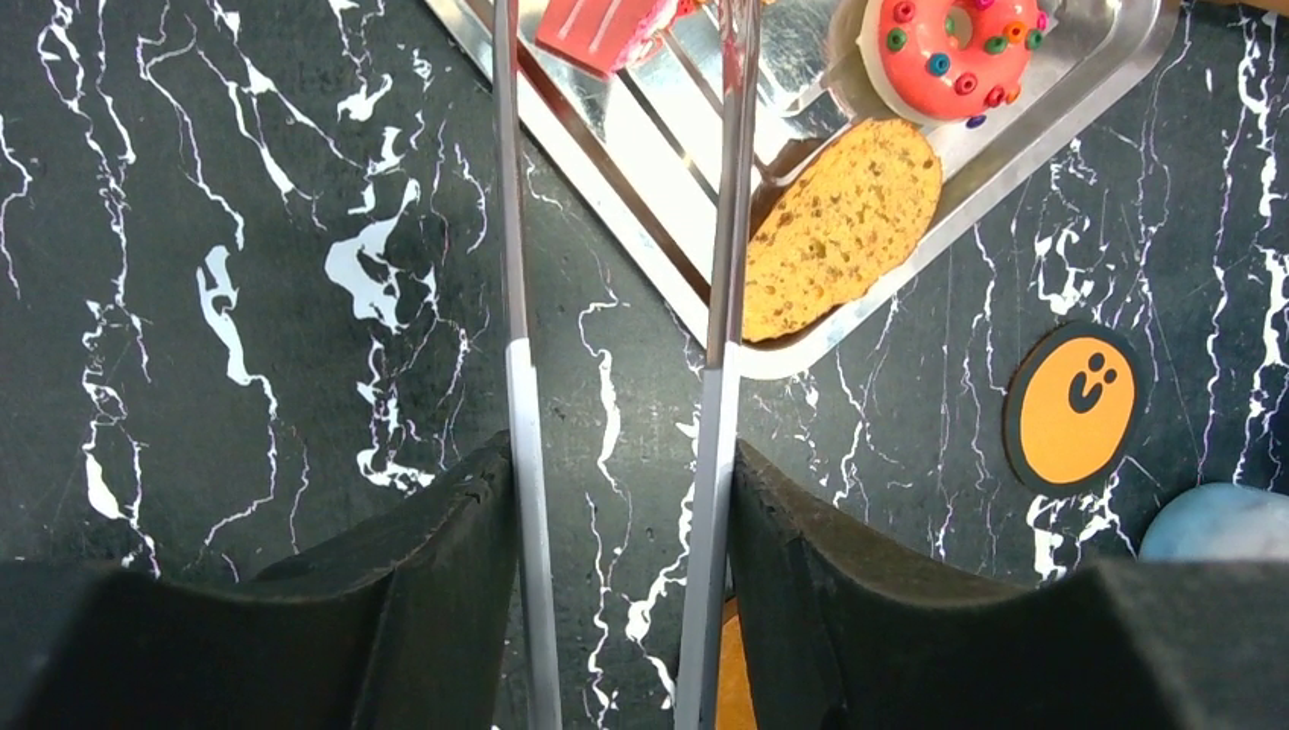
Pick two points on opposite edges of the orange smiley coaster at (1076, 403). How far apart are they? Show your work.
Real span ≈ 8.7 cm
Opposite edges: (1036, 490), (1106, 329)
Span in pixels = √((1106 - 1036)² + (490 - 329)²) = 176 px
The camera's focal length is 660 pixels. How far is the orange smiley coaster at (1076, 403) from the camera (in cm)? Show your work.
Depth = focal length × real span / span in pixels = 660 × 8.7 / 176 = 32.6 cm
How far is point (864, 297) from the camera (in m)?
0.280
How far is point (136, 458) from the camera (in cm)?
24.9
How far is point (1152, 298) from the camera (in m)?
0.323
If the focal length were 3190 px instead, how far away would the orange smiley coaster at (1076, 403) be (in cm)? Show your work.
Depth = focal length × real span / span in pixels = 3190 × 8.7 / 176 = 157.7 cm
